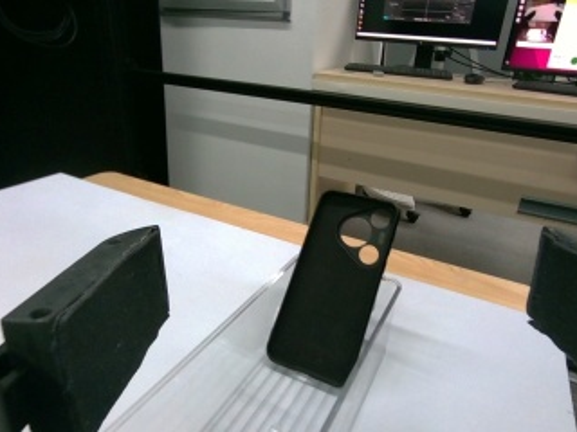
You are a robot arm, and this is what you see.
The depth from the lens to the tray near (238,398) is 1 foot.
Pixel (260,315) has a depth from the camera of 1 foot.
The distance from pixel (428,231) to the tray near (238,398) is 6 feet.
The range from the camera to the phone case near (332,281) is 1 foot.
